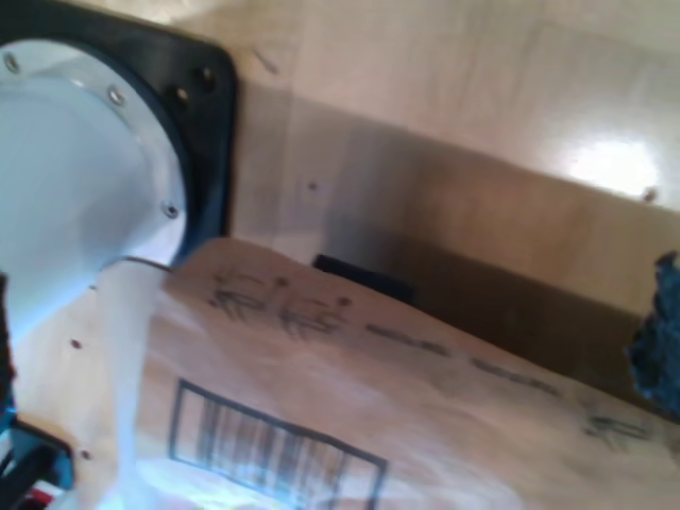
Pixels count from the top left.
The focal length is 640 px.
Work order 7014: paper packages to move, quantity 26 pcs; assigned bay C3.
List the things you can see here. A brown paper package with a barcode, a wooden surface with small holes, a round white and silver fixture on a black base, and dark rough-edged pieces at the sides.
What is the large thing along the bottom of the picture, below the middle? A brown paper package
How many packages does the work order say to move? 26 pcs
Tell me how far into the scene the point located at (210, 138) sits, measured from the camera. 284 mm
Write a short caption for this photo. A printed brown paper package lies on a wooden surface beside a round metal-rimmed fixture.
